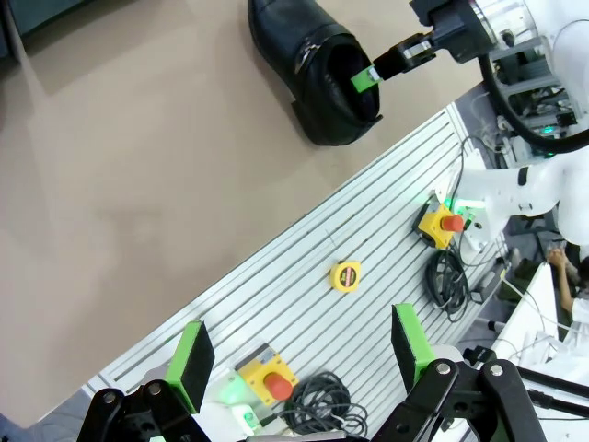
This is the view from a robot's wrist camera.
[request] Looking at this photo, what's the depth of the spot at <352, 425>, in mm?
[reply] 647 mm
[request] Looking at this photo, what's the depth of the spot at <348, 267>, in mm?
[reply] 628 mm
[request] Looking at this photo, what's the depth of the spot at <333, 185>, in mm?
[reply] 472 mm
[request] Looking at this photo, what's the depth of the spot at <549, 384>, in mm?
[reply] 575 mm
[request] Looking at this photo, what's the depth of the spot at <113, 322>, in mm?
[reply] 342 mm
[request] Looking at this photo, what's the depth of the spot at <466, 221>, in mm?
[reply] 755 mm
